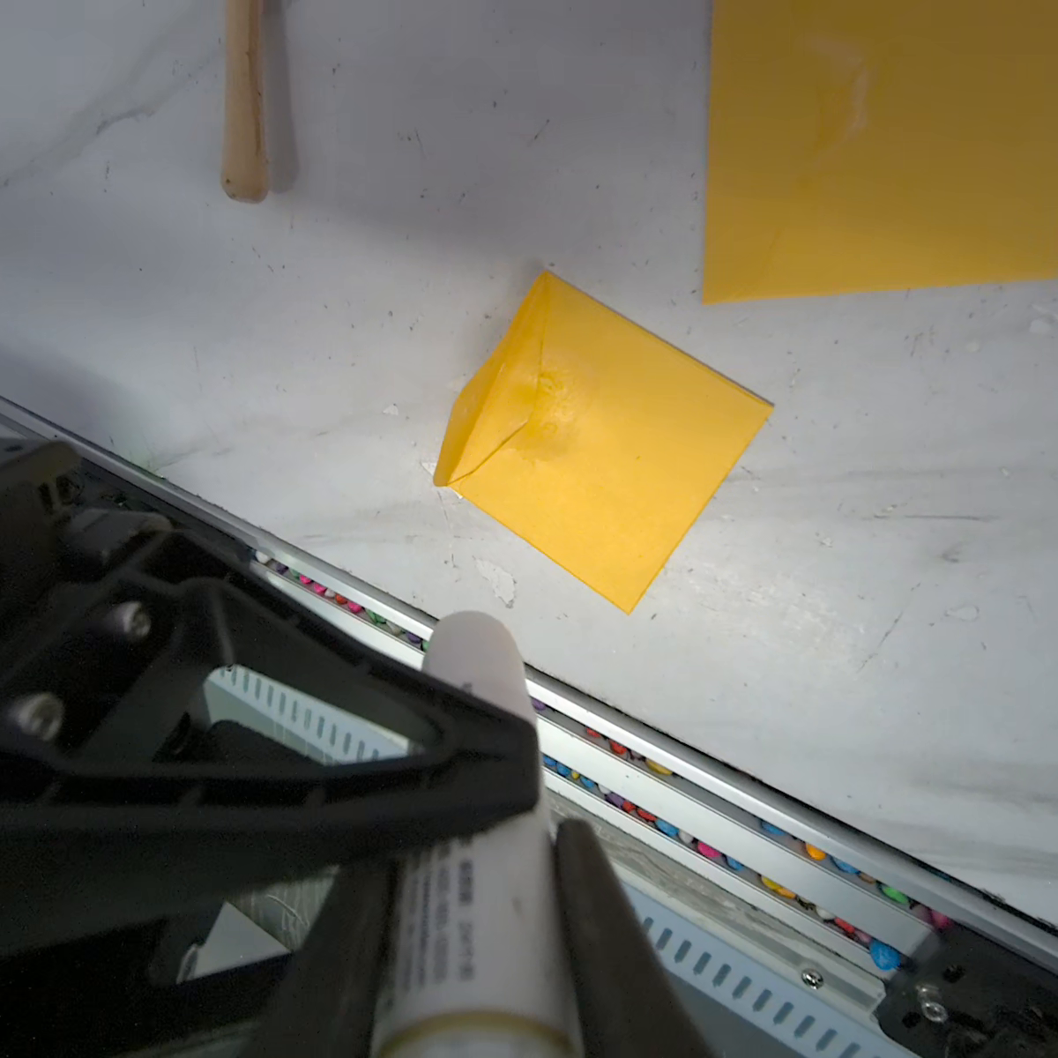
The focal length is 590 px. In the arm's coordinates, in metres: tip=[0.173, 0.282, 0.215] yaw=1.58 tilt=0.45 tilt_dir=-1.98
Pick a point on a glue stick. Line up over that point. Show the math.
Glue stick: at (476, 989)
Where the gripper would land: (651, 515)
Gap right in the image ≈ 0.012 m (measured in the arm's xy plane; from this camera angle, the point appears left of the landing spot)
Gap up in the image ≈ 0.012 m (measured in the arm's xy plane; from this camera angle, the point appears below the landing spot)
Image right, in the arm's axes = (cos(yaw), sin(yaw)) = (cos(1.58), sin(1.58)) = (-0.009, 1.000)
Image up, in the arm's axes = (-sin(yaw), cos(yaw)) = (-1.000, -0.009)
Move = gap right · image right + gap up · image up = 0.012 · (-0.009, 1.000) + 0.012 · (-1.000, -0.009) = (-0.012, 0.012) m
Target = tip + move = (0.173, 0.282) + (-0.012, 0.012) = (0.161, 0.294) m
Length of the move = √((-0.012)² + 0.012²) = 0.017 m
Already lined up (within 0.02 m)? 0.017 < 0.02, so yes
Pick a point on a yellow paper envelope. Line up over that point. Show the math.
Yellow paper envelope: at (894, 119)
Where the gripper would land: (651, 515)
Gap right in the image ≈ 0.068 m
Gap up in the image ≈ 0.140 m
Image right, in the arm's axes = (cos(yaw), sin(yaw)) = (cos(1.58), sin(1.58)) = (-0.009, 1.000)
Image up, in the arm's axes = (-sin(yaw), cos(yaw)) = (-1.000, -0.009)
Move = gap right · image right + gap up · image up = 0.068 · (-0.009, 1.000) + 0.140 · (-1.000, -0.009) = (-0.141, 0.067) m
Target = tip + move = (0.173, 0.282) + (-0.141, 0.067) = (0.032, 0.349) m
Length of the move = √((-0.141)² + 0.067²) = 0.156 m
Already lined up (within 0.02 m)? 0.156 ≥ 0.02, so no
